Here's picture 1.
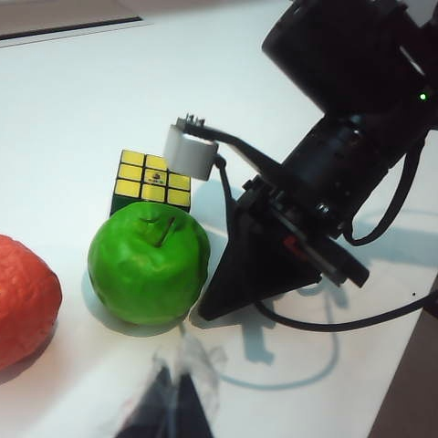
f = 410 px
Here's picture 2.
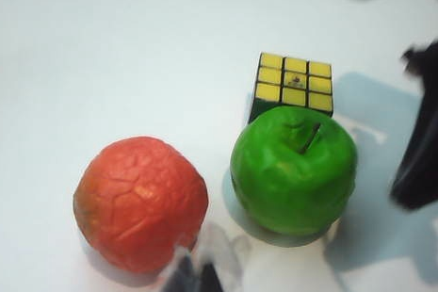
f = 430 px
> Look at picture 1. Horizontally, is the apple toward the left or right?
left
